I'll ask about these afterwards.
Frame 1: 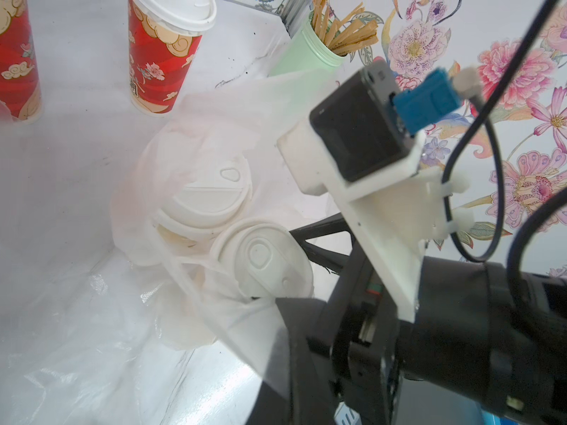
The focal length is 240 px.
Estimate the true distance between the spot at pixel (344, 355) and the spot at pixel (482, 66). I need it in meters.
0.607 m.

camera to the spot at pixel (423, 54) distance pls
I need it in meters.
0.516 m.

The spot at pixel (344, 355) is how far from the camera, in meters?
0.102 m.

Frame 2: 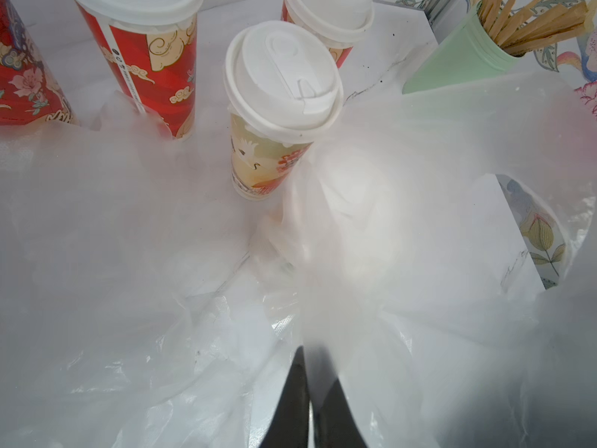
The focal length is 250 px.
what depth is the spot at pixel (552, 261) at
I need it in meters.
0.495 m.

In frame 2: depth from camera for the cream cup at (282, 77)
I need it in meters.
0.166 m.

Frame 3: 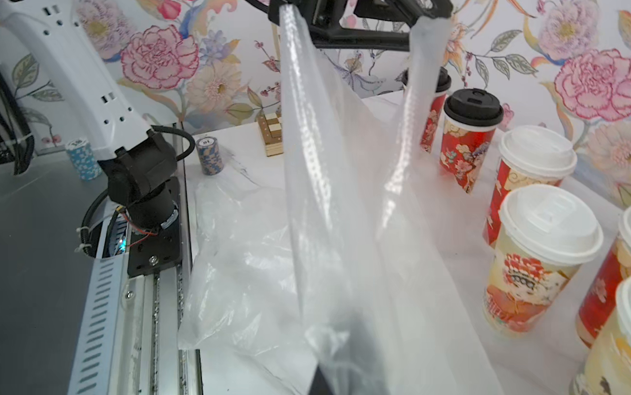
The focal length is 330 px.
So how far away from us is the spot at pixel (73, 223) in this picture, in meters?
0.597 m.

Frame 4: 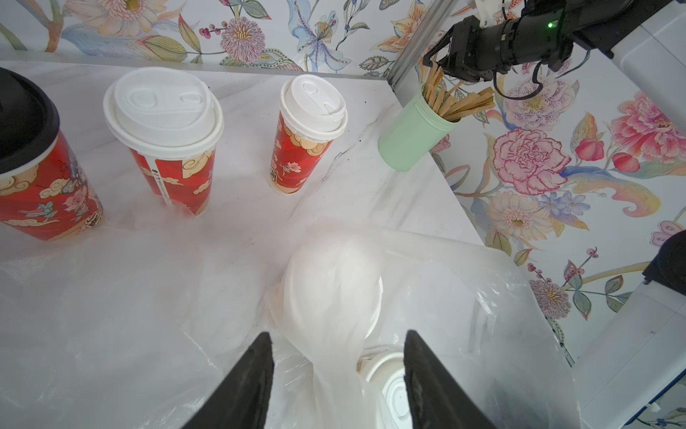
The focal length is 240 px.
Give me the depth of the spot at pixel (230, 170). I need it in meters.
0.398 m.

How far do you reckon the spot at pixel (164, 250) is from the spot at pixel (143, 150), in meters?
0.165 m.

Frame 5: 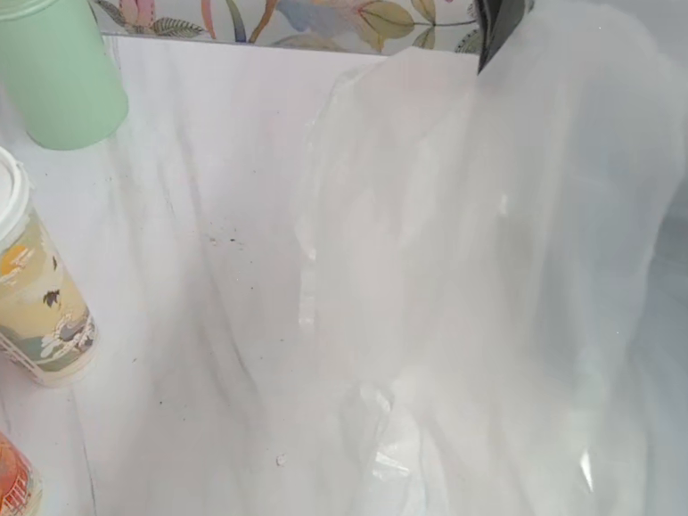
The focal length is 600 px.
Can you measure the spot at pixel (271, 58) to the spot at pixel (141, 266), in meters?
0.283 m.

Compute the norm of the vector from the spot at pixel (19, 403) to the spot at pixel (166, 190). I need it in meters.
0.218 m.

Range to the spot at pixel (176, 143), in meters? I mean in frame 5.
0.620 m.

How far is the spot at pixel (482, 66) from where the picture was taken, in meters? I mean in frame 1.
0.453 m.

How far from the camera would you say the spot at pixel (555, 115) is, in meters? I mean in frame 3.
0.648 m.

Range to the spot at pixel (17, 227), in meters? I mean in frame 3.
0.598 m.

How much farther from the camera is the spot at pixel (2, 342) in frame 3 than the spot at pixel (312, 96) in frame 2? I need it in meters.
0.288 m.

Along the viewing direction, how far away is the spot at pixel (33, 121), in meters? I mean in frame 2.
0.235 m.

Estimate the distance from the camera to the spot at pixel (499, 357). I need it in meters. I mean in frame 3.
0.387 m.

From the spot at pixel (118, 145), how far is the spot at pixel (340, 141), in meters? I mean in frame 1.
0.352 m.

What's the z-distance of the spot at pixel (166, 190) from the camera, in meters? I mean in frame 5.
0.583 m.

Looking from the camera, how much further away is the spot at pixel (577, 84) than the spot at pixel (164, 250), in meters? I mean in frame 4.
0.150 m.

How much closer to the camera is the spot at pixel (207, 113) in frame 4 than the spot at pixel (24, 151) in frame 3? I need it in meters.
0.499 m.

